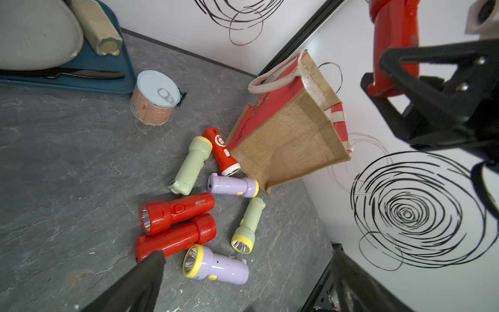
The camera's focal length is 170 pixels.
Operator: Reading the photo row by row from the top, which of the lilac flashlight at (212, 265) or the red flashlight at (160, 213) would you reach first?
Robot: The red flashlight
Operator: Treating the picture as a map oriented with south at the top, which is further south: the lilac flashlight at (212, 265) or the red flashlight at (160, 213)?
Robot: The red flashlight
